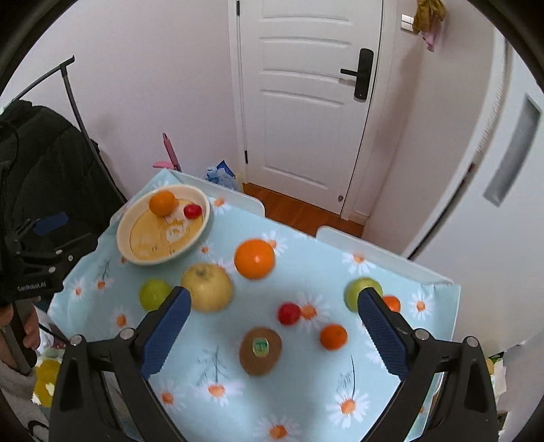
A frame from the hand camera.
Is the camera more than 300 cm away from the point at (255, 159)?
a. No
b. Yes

a. No

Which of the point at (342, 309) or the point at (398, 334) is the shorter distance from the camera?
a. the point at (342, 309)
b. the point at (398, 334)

b. the point at (398, 334)

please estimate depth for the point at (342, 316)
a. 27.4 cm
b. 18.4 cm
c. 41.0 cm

a. 27.4 cm

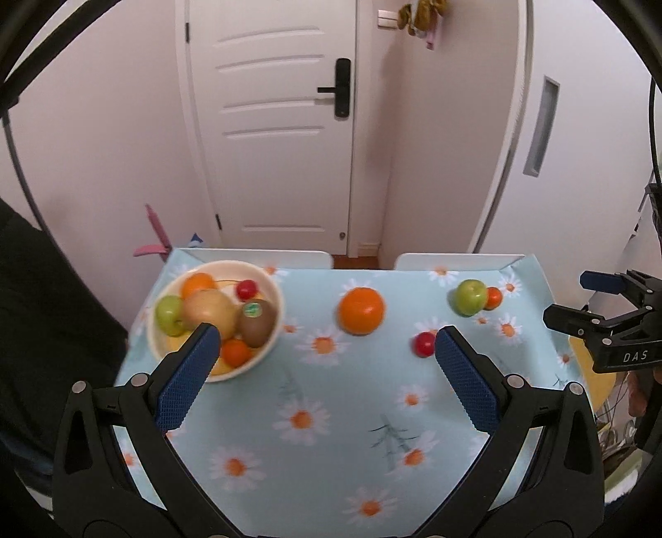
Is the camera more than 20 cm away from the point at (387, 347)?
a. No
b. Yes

b. Yes

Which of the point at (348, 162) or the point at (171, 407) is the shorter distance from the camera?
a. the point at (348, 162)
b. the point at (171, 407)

b. the point at (171, 407)

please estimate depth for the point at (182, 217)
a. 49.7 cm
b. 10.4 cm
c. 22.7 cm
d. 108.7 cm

d. 108.7 cm

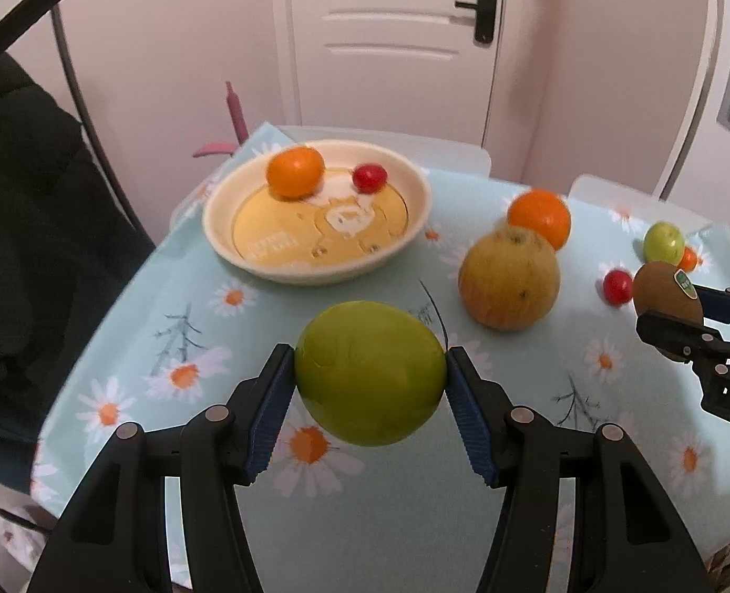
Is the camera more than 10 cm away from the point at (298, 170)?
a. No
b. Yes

b. Yes

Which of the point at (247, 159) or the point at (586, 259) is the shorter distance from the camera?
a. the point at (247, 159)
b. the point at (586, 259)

b. the point at (586, 259)

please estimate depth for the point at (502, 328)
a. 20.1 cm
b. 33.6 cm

a. 20.1 cm

